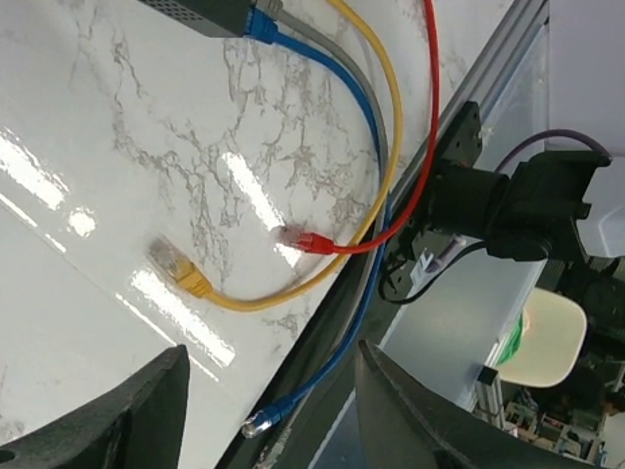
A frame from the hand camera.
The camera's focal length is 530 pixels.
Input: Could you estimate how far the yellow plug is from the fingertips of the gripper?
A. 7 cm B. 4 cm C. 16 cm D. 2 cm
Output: C
